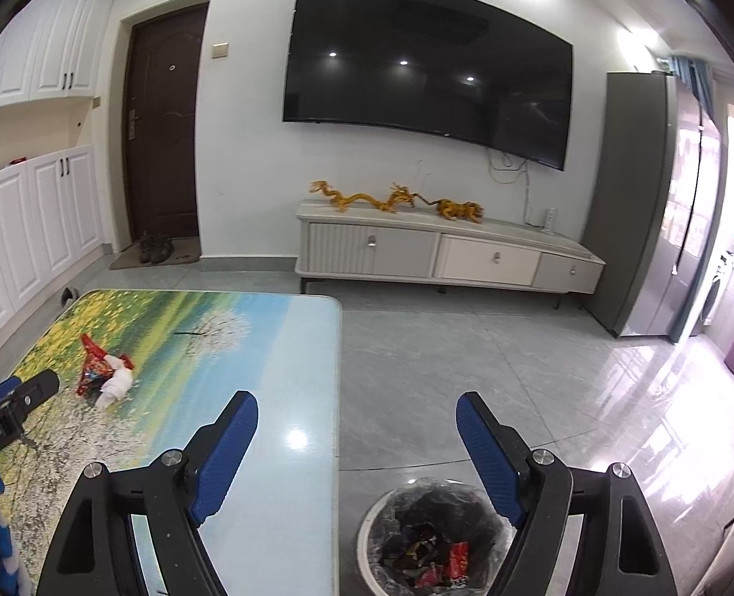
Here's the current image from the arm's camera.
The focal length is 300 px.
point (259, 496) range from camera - 21.5 cm
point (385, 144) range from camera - 137.3 cm
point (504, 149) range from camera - 136.5 cm
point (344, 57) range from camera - 107.4 cm
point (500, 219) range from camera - 163.0 cm
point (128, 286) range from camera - 139.0 cm
